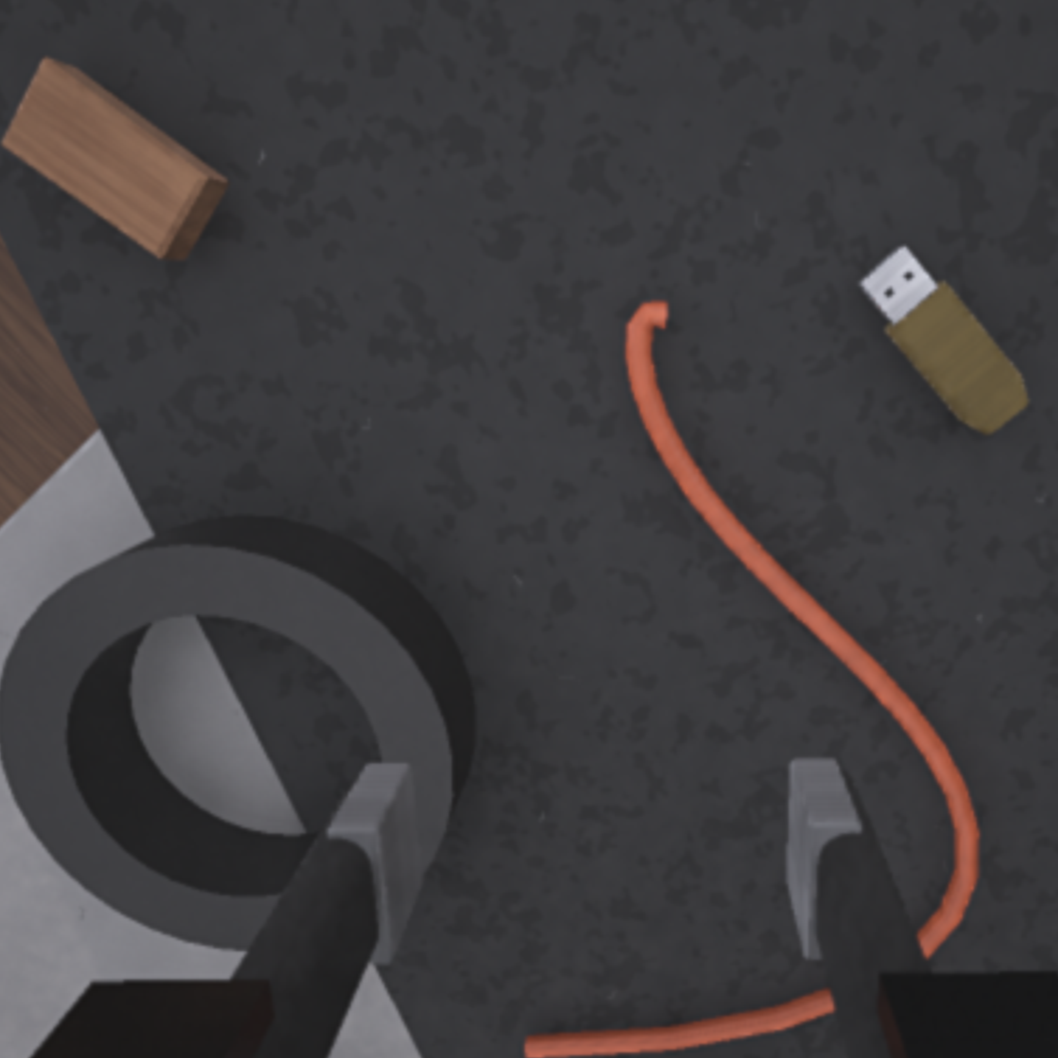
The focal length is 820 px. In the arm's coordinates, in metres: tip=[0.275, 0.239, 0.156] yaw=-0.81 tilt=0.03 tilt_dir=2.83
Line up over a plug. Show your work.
Plug: at (944, 343)
Spot straight below the gripper: (627, 642)
Gap right in the picture: about 0.072 m
Gap up in the picture: about 0.076 m
Picture right, in the arm's axes = (cos(yaw), sin(yaw)) = (cos(-0.81), sin(-0.81)) = (0.689, -0.724)
Picture up, in the arm's axes = (-sin(yaw), cos(yaw)) = (0.724, 0.689)
Move = gap right * picture right + gap up * picture up = 0.072 * (0.689, -0.724) + 0.076 * (0.724, 0.689) = (0.105, 0.000) m
New position = tip + move = (0.275, 0.239) + (0.105, 0.000) = (0.380, 0.239) m
Length of the move = sqrt(0.105^2 + 0.000^2) = 0.105 m
Lined up before the move (within 0.02 m)? 0.105 >= 0.02, so no
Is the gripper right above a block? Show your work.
Block: at (113, 161)
Spot straight below the gripper: (627, 642)
Gap right in the picture: about -0.105 m
Gap up in the picture: about 0.116 m
Picture right, in the arm's axes = (cos(yaw), sin(yaw)) = (cos(-0.81), sin(-0.81)) = (0.689, -0.724)
Picture up, in the arm's axes = (-sin(yaw), cos(yaw)) = (0.724, 0.689)
Move = gap right * picture right + gap up * picture up = -0.105 * (0.689, -0.724) + 0.116 * (0.724, 0.689) = (0.012, 0.156) m
New position = tip + move = (0.275, 0.239) + (0.012, 0.156) = (0.287, 0.395) m
Length of the move = sqrt(0.012^2 + 0.156^2) = 0.156 m
Lined up (within 0.02 m)? 0.156 >= 0.02, so no
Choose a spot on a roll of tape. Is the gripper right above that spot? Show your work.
Roll of tape: at (105, 756)
Spot straight below the gripper: (627, 642)
Gap right in the picture: about -0.132 m
Gap up in the picture: about -0.026 m
Picture right, in the arm's axes = (cos(yaw), sin(yaw)) = (cos(-0.81), sin(-0.81)) = (0.689, -0.724)
Picture up, in the arm's axes = (-sin(yaw), cos(yaw)) = (0.724, 0.689)
Move = gap right * picture right + gap up * picture up = -0.132 * (0.689, -0.724) + (-0.026) * (0.724, 0.689) = (-0.110, 0.078) m
New position = tip + move = (0.275, 0.239) + (-0.110, 0.078) = (0.165, 0.317) m
Length of the move = sqrt((-0.110)^2 + 0.078^2) = 0.135 m
Lined up (within 0.02 m)? 0.135 >= 0.02, so no
